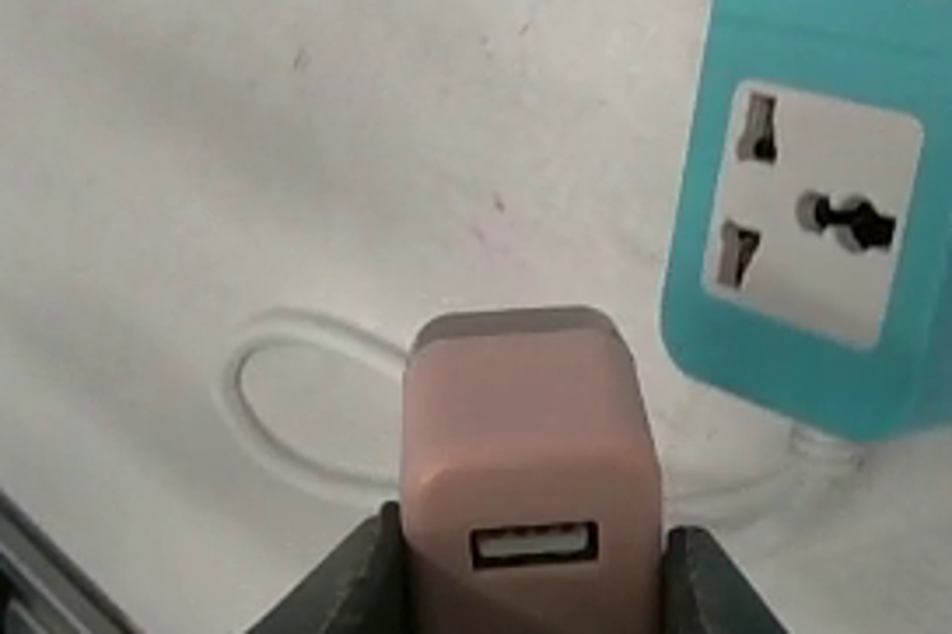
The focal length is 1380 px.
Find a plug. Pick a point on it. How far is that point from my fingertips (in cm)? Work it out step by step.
Where the fingertips would meet: at (541, 558), depth ≈ 14.9 cm
Plug: at (533, 464), depth ≈ 13.3 cm
Forward = object depth - fingertip depth = 13.3 - 14.9 = -1.6 cm
Right of the fingertips ≈ 0.0 cm
Down from the fingertips ≈ -1.1 cm
Total distance = sqrt(forward^2 + right^2 + down^2) = sqrt((-1.6)^2 + 0.0^2 + (-1.1)^2) = 1.9 cm
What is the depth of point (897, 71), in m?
0.189
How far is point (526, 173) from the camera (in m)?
0.293
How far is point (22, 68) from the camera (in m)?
0.397
